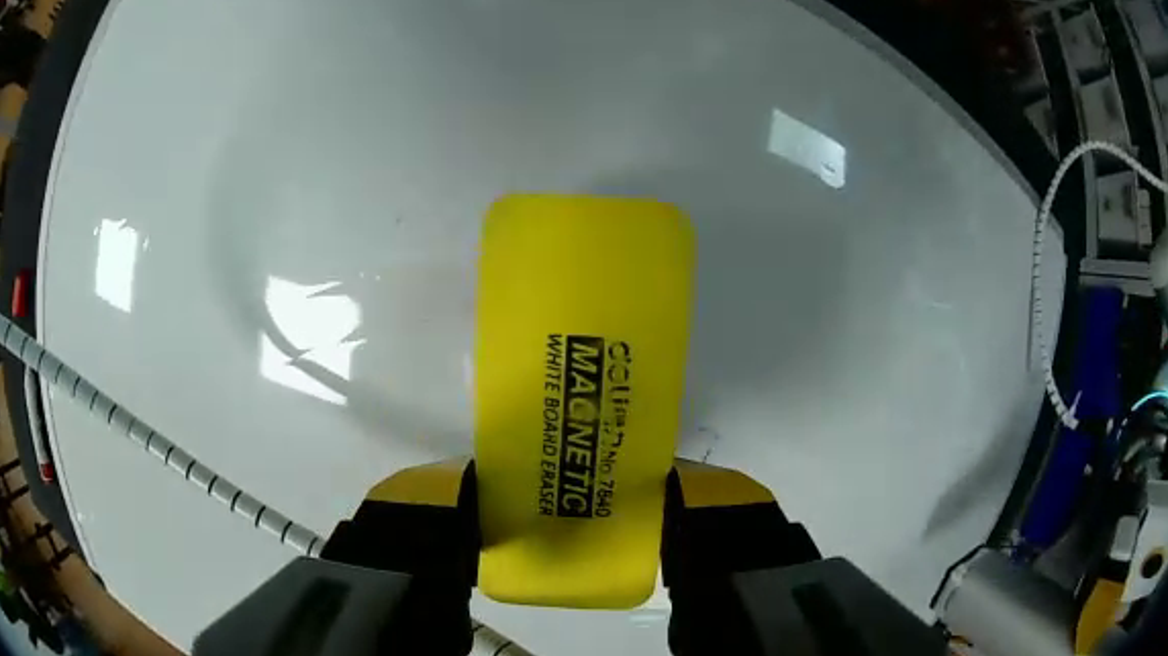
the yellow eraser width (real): 4.4 centimetres
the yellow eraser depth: 8.9 centimetres
